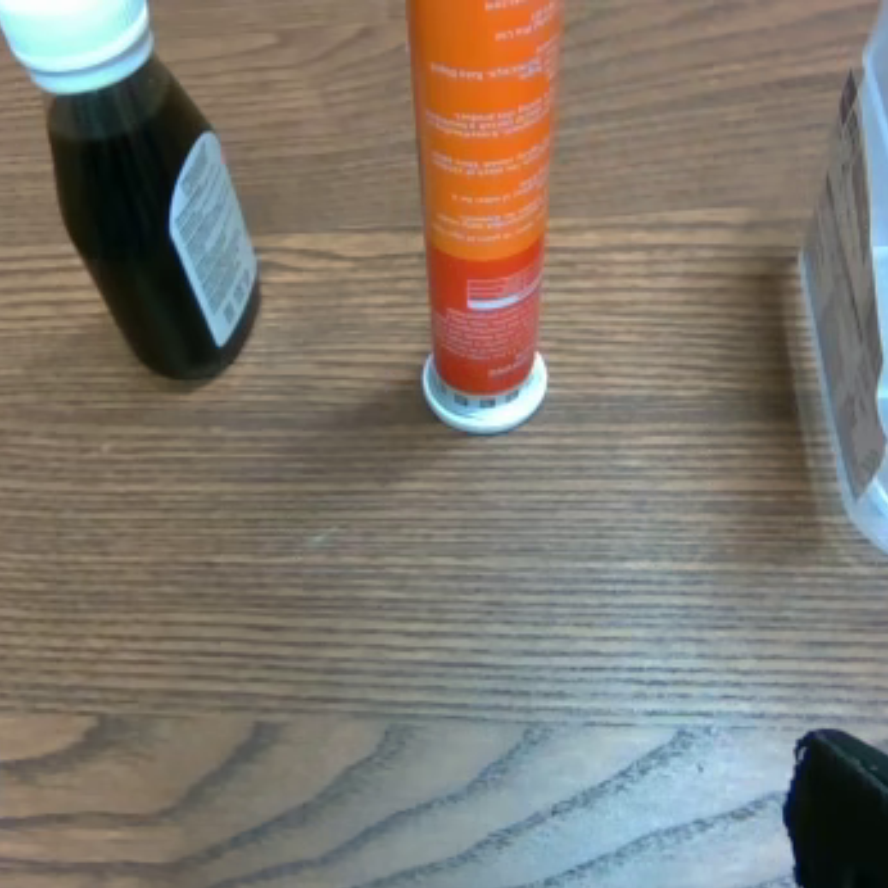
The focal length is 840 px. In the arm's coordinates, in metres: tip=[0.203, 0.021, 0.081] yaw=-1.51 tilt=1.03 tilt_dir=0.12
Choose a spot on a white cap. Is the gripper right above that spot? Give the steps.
White cap: at (80, 39)
Spot straight below the gripper: (422, 868)
Gap right in the picture ≈ -0.062 m
Gap up in the picture ≈ 0.140 m
Picture right, in the arm's axes = (cos(yaw), sin(yaw)) = (cos(-1.51), sin(-1.51)) = (0.061, -0.998)
Picture up, in the arm's axes = (-sin(yaw), cos(yaw)) = (0.998, 0.061)
Move = gap right * picture right + gap up * picture up = -0.062 * (0.061, -0.998) + 0.140 * (0.998, 0.061) = (0.136, 0.070) m
New position = tip + move = (0.203, 0.021) + (0.136, 0.070) = (0.339, 0.091) m
Length of the move = sqrt(0.136^2 + 0.070^2) = 0.153 m
Lined up (within 0.02 m)? 0.153 >= 0.02, so no
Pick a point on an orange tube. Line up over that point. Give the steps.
Orange tube: at (483, 42)
Spot straight below the gripper: (422, 868)
Gap right in the picture ≈ 0.018 m
Gap up in the picture ≈ 0.110 m
Picture right, in the arm's axes = (cos(yaw), sin(yaw)) = (cos(-1.51), sin(-1.51)) = (0.061, -0.998)
Picture up, in the arm's axes = (-sin(yaw), cos(yaw)) = (0.998, 0.061)
Move = gap right * picture right + gap up * picture up = 0.018 * (0.061, -0.998) + 0.110 * (0.998, 0.061) = (0.111, -0.011) m
New position = tip + move = (0.203, 0.021) + (0.111, -0.011) = (0.314, 0.010) m
Length of the move = sqrt(0.111^2 + (-0.011)^2) = 0.112 m
Already lined up (within 0.02 m)? 0.112 >= 0.02, so no
